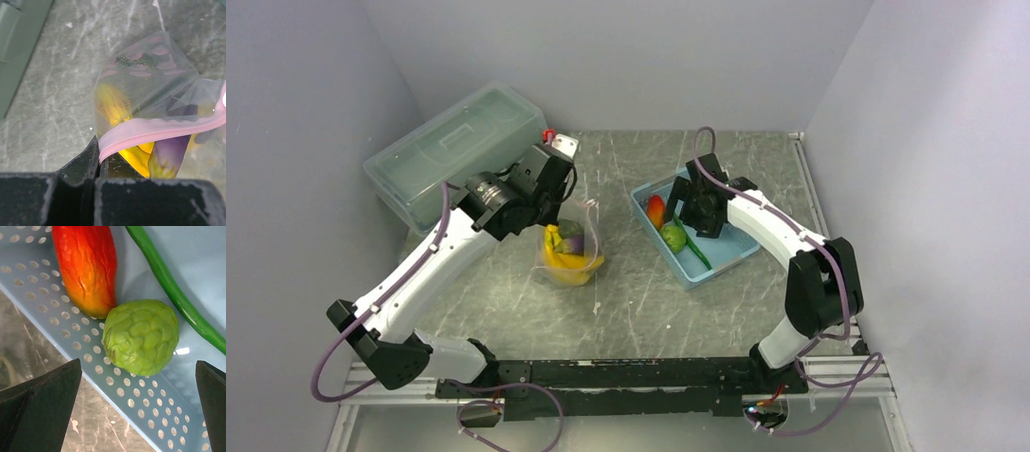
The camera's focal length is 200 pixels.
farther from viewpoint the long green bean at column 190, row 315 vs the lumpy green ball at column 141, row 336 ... long green bean
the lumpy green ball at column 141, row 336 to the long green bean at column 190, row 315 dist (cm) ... 6
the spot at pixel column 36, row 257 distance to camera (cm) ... 22
